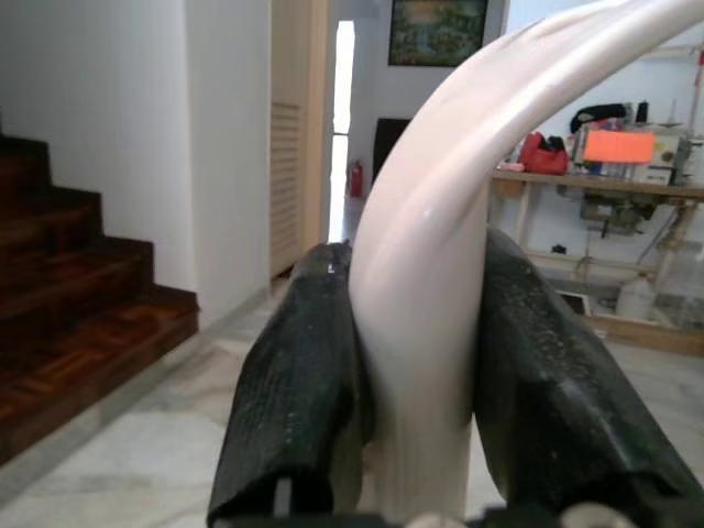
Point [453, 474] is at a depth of 9 centimeters.
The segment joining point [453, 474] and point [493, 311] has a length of 4 centimeters.
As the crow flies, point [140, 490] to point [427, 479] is 107 centimeters.
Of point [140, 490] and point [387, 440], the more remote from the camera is point [140, 490].
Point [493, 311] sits 7 centimeters from the camera.
